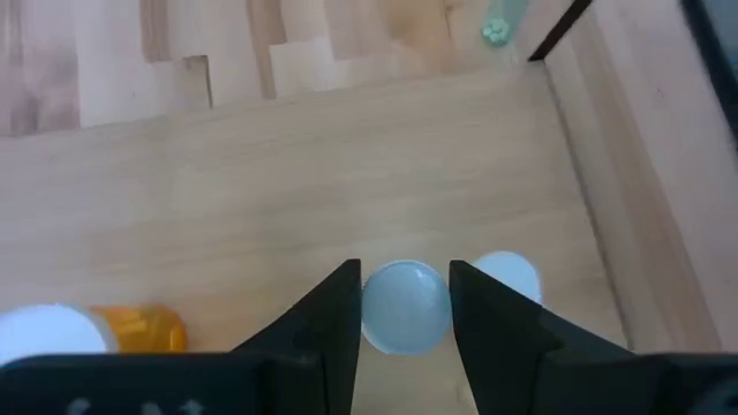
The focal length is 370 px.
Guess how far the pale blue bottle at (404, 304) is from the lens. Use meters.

0.105 meters.

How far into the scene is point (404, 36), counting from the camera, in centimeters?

27.3 centimeters.

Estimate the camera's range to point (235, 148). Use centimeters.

20.3 centimeters.

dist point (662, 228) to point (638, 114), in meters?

0.084 meters.

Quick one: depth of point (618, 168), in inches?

10.2 inches.

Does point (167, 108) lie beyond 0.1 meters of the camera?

Yep.

